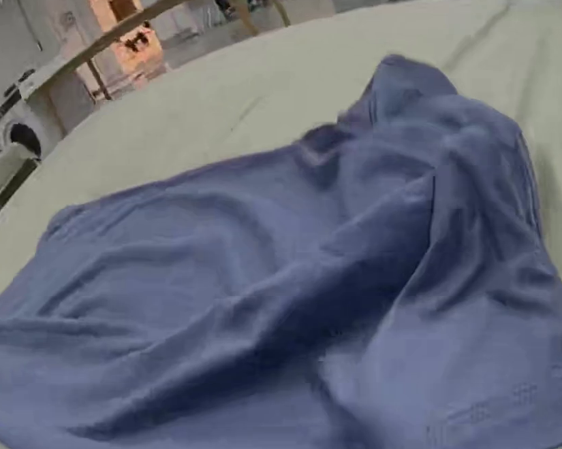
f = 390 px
measured depth of the surface at (323, 51) - 0.664 m.
viewer distance to the surface at (386, 35) - 0.621 m.
farther item, the surface at (478, 152) vs the surface at (161, 269) - The surface at (161, 269).
the surface at (216, 436) camera distance - 0.176 m.
distant one of the surface at (306, 313), the surface at (538, 320) - The surface at (306, 313).
measured distance the surface at (478, 152) to the surface at (386, 35) - 0.534 m.
dist the surface at (323, 51) to the surface at (216, 436) - 0.646 m.
